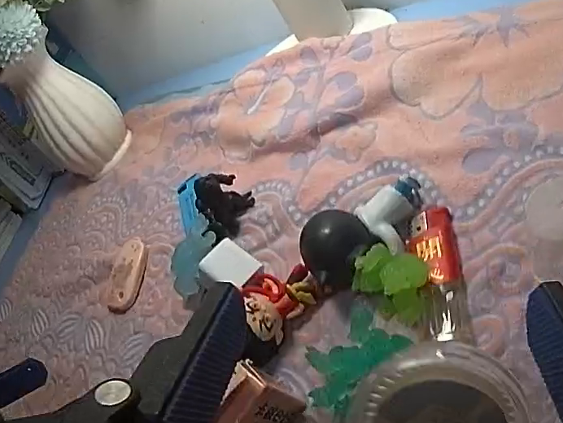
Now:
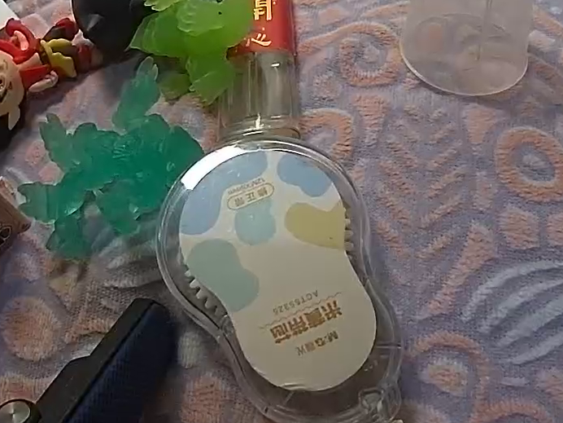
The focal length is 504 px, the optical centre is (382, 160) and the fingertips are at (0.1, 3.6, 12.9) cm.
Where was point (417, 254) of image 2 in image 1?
[542, 404]
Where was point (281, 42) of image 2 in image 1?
[451, 275]
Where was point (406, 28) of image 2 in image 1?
[531, 245]
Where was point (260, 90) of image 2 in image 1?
[442, 309]
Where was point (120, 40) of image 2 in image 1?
[344, 281]
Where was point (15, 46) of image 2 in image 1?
[268, 290]
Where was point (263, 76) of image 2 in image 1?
[443, 299]
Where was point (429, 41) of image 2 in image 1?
[547, 253]
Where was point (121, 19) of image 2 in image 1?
[342, 270]
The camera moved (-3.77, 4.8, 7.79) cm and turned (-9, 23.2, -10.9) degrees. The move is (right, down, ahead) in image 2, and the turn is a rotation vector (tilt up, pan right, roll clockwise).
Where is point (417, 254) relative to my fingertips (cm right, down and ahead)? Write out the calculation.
Match in image 1: (542, 404)
Lens distortion: too large to triangulate
Depth by eye ~ 11.6 cm
Right of the camera = (x - centre x) * depth / focal length = (417 - 382) * 11.6 / 504 = 0.8 cm
Down from the camera = (y - centre y) * depth / focal length = (254 - 160) * 11.6 / 504 = 2.2 cm
From the fingertips = (right, down, depth) - fingertips = (0.8, 2.2, 11.6) - (0.1, 3.6, 12.9) = (0.7, -1.4, -1.3) cm
Would closing now pinch that exact spot? maybe
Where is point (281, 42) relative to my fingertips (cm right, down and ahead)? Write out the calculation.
Match in image 1: (451, 275)
Lens distortion: small
With the camera's turn undone = (451, 275) rotated by (9, -23.2, 10.9) degrees = (229, 187)
Parallax in y = 187 - 42 = 145 px
Pixels from centre = 187 - 160 = 27 px
Depth = (focal length * move down - pixels from centre * move ahead) / parallax = (504 * 4.8 - 27 * 7.79) / 145 = (2419.2 - 210.33) / 145 = 2208.87 / 145 = 15.2 cm
Right of the camera ~ -3.2 cm
Down from the camera ~ -3.7 cm
From the fingertips = (right, down, depth) - fingertips = (-3.2, -3.7, 15.2) - (0.1, 3.6, 12.9) = (-3.3, -7.3, 2.3) cm
Would closing now pinch that exact spot? no
